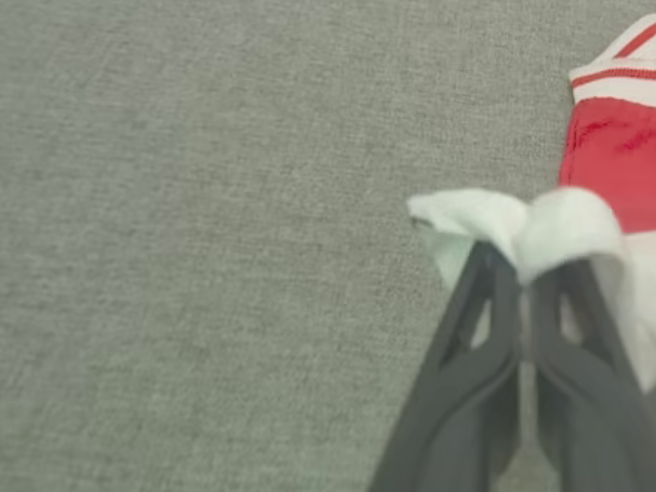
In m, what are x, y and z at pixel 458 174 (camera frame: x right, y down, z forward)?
(0.035, -0.020, 0.201)

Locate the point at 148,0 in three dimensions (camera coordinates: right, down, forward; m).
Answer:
(-0.056, -0.080, 0.260)

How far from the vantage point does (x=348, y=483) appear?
153 millimetres

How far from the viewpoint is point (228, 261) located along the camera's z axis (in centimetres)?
18.8

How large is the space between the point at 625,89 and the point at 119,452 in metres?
0.163

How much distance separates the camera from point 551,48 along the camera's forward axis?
23.8cm

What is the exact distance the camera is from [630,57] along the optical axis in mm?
229

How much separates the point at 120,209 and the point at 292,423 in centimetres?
7.4

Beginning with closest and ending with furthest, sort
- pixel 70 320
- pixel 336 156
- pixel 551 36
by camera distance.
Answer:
pixel 70 320
pixel 336 156
pixel 551 36

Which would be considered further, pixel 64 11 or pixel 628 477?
pixel 64 11

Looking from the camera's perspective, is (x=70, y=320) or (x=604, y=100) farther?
(x=604, y=100)

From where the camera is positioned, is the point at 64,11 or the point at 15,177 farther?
the point at 64,11

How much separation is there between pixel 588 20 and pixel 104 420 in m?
0.197

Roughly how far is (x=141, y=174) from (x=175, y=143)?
0.013 metres

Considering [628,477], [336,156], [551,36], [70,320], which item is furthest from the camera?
[551,36]

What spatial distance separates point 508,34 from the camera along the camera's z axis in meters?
0.244

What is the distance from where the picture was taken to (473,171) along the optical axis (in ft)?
0.662

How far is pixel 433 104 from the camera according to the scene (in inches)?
8.69

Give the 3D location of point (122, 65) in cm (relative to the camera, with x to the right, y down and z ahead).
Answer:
(-5.8, -5.3, 23.8)

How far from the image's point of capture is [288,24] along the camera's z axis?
24.9 centimetres

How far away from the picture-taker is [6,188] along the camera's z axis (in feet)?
0.687

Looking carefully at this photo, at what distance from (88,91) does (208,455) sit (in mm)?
119
